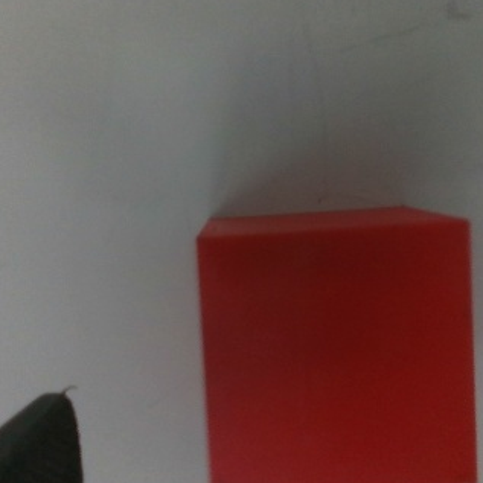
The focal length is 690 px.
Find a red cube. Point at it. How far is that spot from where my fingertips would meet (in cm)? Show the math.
Where the fingertips would meet: at (297, 428), depth ≈ 11.9 cm
Red cube: at (337, 351), depth ≈ 12.2 cm
Ahead = object depth − fingertip depth = 12.2 − 11.9 = 0.3 cm
Right of the fingertips ≈ 0.7 cm
Down from the fingertips ≈ -1.3 cm
Straight-line distance = √(ahead² + right² + down²) = √(0.3² + 0.7² + (-1.3)²) = 1.5 cm
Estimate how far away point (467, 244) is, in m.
0.124
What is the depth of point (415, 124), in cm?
16.4
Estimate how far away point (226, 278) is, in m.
0.121
